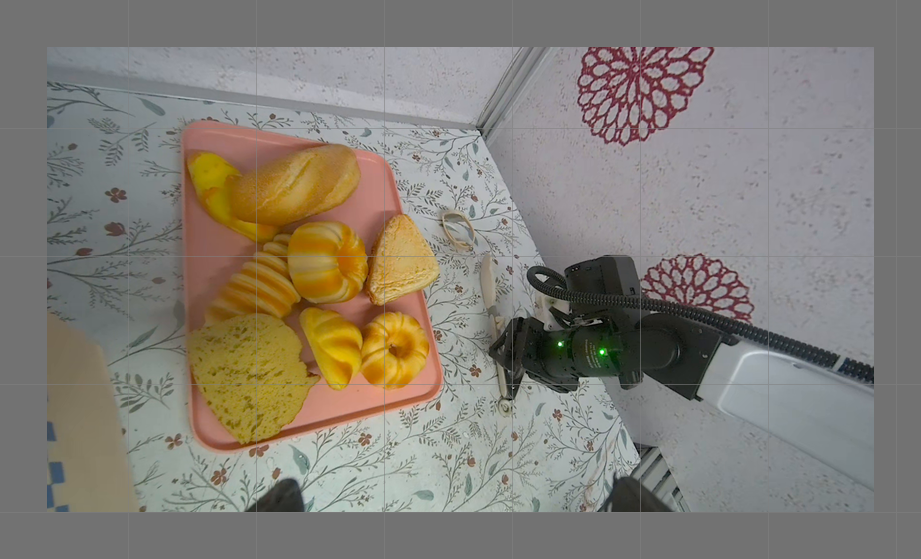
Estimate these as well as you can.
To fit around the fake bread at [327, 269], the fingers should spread eighty-five millimetres.
